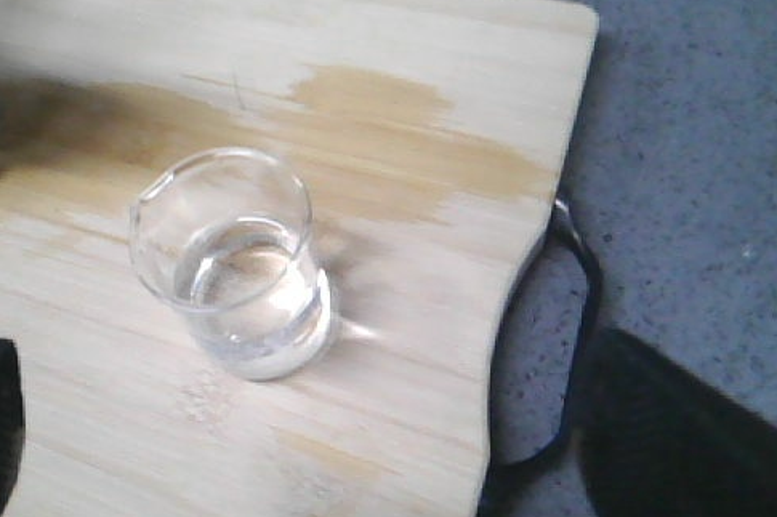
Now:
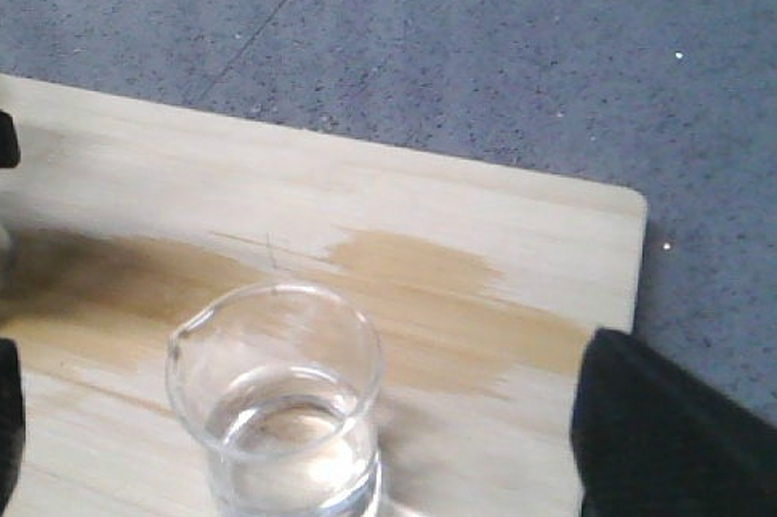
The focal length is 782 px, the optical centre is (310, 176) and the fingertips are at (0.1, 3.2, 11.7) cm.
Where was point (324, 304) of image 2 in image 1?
[264, 167]
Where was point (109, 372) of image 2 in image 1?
[99, 215]
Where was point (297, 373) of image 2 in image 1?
[248, 223]
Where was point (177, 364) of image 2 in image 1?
[138, 228]
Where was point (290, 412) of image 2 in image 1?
[252, 249]
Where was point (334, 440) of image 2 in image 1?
[289, 273]
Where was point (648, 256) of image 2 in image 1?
[596, 74]
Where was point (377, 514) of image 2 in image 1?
[328, 329]
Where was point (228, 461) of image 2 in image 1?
[193, 313]
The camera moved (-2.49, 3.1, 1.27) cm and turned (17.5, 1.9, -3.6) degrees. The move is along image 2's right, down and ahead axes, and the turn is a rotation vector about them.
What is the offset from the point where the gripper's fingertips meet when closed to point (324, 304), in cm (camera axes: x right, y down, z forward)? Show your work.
In image 1: (264, 167)
Lens distortion: small
Corrected for the turn = (264, 167) rotated by (-17.5, -1.9, 3.6) degrees = (228, 409)
Shift in y = 409 - 304 = 105 px
Pixels from centre = 409 - 176 = 233 px
Depth = (focal length * move down - pixels from centre * move ahead) / shift = (782 * 3.1 - 233 * 1.27) / 105 = (2424.2 - 295.91) / 105 = 2128.29 / 105 = 20.3 cm
Right of the camera = (x - centre x) * depth / focal length = (324 - 310) * 20.3 / 782 = 0.4 cm
Down from the camera = (y - centre y) * depth / focal length = (304 - 176) * 20.3 / 782 = 3.3 cm
From the fingertips = (right, down, depth) - fingertips = (0.4, 3.3, 20.3) - (0.1, 3.2, 11.7) = (0.3, 0.1, 8.6) cm
Between the fingers? no
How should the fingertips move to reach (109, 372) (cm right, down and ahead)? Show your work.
In image 1: (99, 215)
Lens distortion: small
Corrected for the turn = (99, 215) rotated by (-17.5, -1.9, 3.6) degrees = (46, 452)
Shift in y = 452 - 372 = 80 px
Pixels from centre = 452 - 176 = 276 px
Depth = (focal length * move down - pixels from centre * move ahead) / shift = (782 * 3.1 - 276 * 1.27) / 80 = (2424.2 - 350.52) / 80 = 2073.68 / 80 = 25.9 cm
Right of the camera = (x - centre x) * depth / focal length = (109 - 310) * 25.9 / 782 = -6.7 cm
Down from the camera = (y - centre y) * depth / focal length = (372 - 176) * 25.9 / 782 = 6.5 cm
From the fingertips = (right, down, depth) - fingertips = (-6.7, 6.5, 25.9) - (0.1, 3.2, 11.7) = (-6.8, 3.3, 14.2) cm
Between the fingers? no
